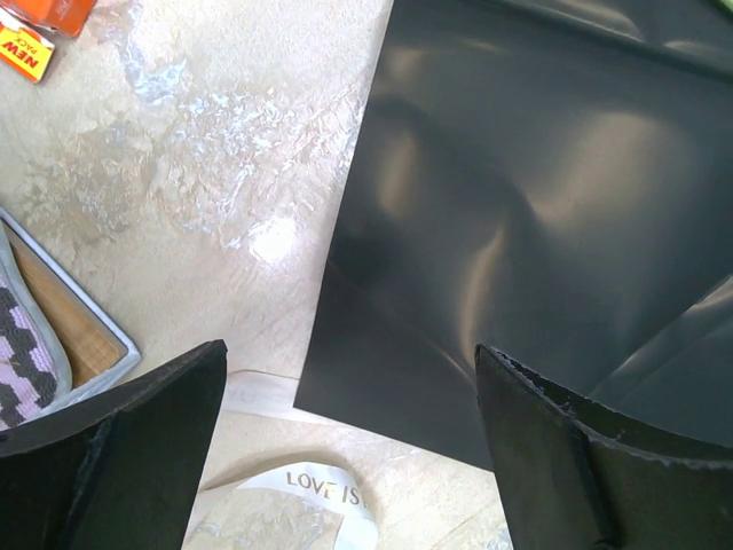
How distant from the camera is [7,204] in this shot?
250mm

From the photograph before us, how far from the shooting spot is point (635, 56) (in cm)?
24.3

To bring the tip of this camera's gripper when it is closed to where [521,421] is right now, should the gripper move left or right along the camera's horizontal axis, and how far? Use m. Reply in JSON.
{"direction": "right", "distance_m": 0.042}

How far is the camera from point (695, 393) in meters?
0.271

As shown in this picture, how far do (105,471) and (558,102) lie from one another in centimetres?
26.2

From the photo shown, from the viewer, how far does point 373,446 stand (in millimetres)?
278

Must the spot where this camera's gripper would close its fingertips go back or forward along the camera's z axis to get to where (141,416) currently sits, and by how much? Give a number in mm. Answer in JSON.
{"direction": "back", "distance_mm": 56}

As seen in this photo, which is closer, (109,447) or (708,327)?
(109,447)

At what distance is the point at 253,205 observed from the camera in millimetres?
253

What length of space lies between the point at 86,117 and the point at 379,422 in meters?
0.243

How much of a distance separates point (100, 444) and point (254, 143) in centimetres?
20.0

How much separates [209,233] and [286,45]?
0.368ft

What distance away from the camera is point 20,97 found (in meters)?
0.241

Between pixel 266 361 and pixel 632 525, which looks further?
pixel 266 361

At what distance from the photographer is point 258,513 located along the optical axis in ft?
0.931

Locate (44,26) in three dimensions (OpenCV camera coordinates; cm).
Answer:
(-16.6, -12.6, 22.2)

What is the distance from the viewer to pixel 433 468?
282mm

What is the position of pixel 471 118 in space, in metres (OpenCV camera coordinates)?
(0.054, -0.089, 0.248)

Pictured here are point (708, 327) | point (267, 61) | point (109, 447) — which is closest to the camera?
point (109, 447)

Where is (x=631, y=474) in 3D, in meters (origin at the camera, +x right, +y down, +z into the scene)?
(0.035, 0.027, 0.060)

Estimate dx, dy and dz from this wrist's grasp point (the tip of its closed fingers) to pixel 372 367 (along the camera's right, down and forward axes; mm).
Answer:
(7, 29, 121)

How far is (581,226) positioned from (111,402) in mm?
248

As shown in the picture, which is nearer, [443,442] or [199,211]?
[199,211]

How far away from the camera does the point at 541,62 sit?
24.4 cm

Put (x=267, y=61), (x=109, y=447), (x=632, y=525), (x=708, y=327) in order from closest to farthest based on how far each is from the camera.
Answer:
1. (x=632, y=525)
2. (x=109, y=447)
3. (x=267, y=61)
4. (x=708, y=327)

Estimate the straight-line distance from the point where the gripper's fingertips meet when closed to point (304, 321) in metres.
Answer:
0.121

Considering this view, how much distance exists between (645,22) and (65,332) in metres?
0.361
